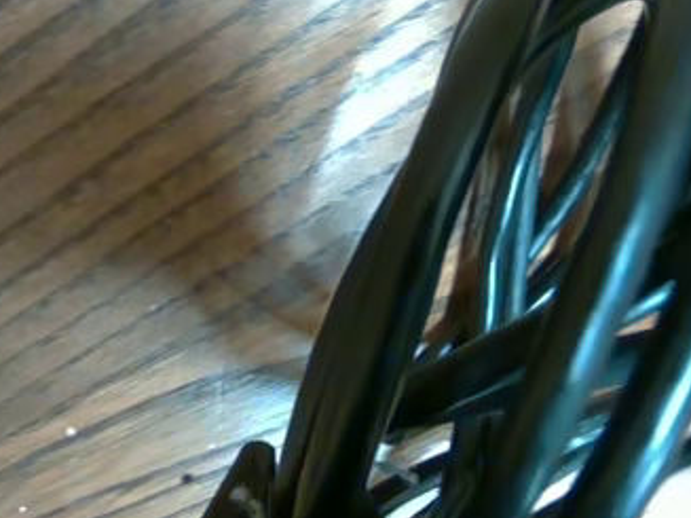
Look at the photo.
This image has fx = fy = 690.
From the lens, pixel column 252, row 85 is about 10.9 centimetres away.
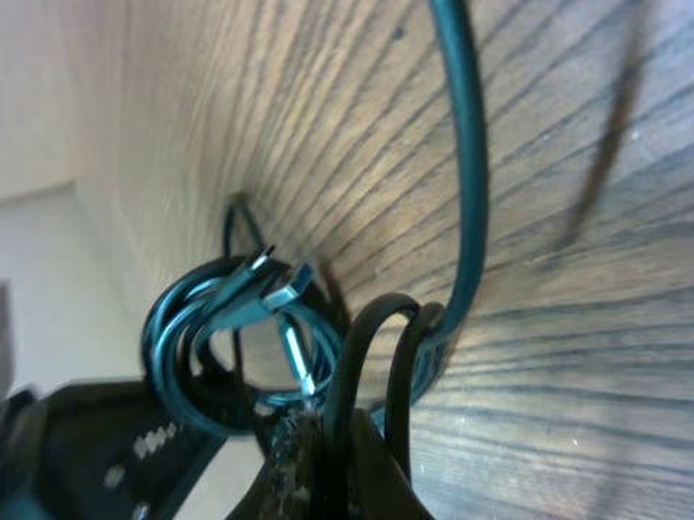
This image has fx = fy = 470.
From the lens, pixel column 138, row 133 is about 34.4 centimetres away.
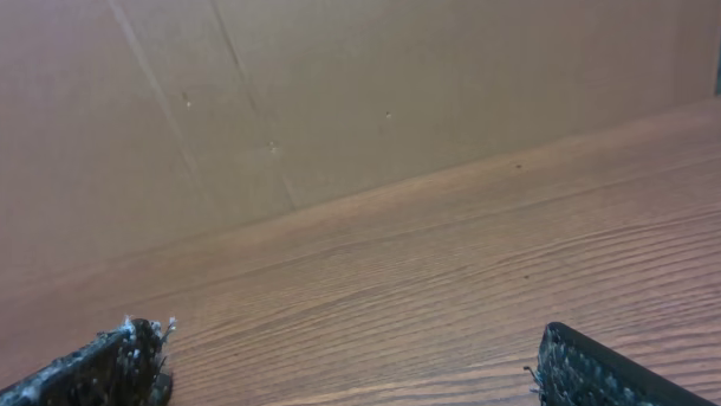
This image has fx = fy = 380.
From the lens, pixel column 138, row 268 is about 64.3 centimetres away.
